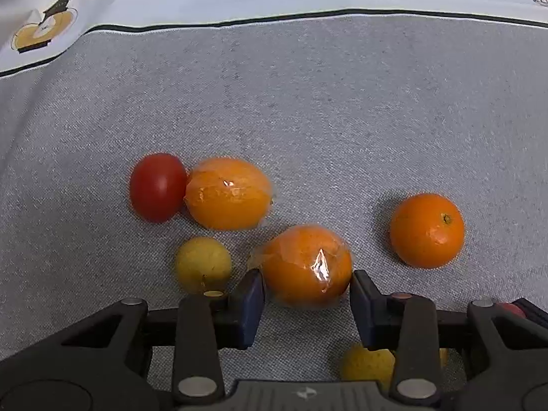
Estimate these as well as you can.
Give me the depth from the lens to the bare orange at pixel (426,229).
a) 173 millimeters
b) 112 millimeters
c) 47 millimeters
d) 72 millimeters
a)
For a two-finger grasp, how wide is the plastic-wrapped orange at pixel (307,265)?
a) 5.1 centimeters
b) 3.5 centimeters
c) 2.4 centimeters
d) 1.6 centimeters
b)
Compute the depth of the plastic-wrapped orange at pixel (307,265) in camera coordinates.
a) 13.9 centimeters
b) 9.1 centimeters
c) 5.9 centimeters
a)
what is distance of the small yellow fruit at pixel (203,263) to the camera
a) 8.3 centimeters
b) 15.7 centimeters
b)
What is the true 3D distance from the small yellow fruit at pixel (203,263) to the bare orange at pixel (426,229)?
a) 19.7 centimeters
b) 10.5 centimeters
b)
